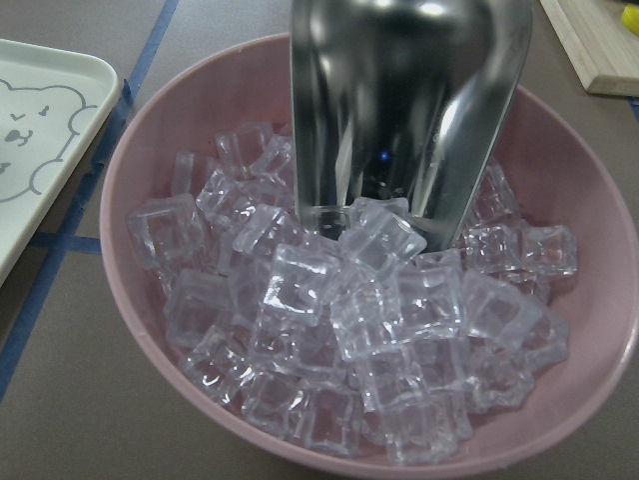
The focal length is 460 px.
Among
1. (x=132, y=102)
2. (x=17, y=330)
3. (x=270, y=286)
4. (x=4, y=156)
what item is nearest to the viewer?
(x=270, y=286)

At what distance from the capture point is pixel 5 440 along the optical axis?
0.205 m

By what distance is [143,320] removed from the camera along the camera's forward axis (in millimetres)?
140

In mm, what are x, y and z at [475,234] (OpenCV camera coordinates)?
(69, -4, 206)

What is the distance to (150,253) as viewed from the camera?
177 millimetres

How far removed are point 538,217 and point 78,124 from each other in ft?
0.941

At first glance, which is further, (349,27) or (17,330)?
(17,330)

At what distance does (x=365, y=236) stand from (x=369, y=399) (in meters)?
0.062

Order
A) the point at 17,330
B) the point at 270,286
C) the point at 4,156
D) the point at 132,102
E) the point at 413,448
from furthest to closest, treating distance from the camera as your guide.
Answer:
the point at 132,102
the point at 4,156
the point at 17,330
the point at 270,286
the point at 413,448

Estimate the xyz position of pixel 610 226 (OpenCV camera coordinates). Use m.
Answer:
(0.119, -0.007, 0.190)

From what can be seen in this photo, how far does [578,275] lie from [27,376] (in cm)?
25.6

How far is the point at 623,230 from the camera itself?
7.27 inches

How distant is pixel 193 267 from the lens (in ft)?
0.609

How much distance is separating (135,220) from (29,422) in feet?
0.379

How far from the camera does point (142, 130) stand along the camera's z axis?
184mm

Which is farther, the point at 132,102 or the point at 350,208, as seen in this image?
the point at 132,102

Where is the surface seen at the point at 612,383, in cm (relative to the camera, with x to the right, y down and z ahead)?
(9.1, 4.4, 14.4)

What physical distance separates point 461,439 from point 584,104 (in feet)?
1.087

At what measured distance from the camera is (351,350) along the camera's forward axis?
177 mm

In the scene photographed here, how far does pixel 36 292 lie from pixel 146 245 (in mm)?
110

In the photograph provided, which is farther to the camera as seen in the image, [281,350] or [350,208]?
[350,208]

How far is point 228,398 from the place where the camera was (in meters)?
0.163

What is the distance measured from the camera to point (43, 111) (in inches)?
12.24
